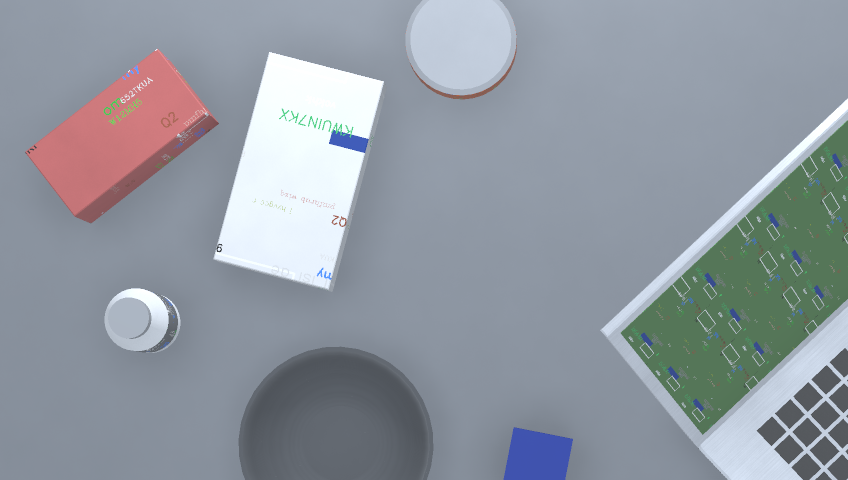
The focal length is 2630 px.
longest dimension the box @ <122, 137>
0.13 m
Between the box @ <122, 137> and the can @ <461, 46>, what's the distance?
0.27 m
Say the depth of the box @ <122, 137>.
1.97 m
What's the distance from my viewpoint to the can?
2.00 m
How much distance separates the camera from the bottle?
1.92 m
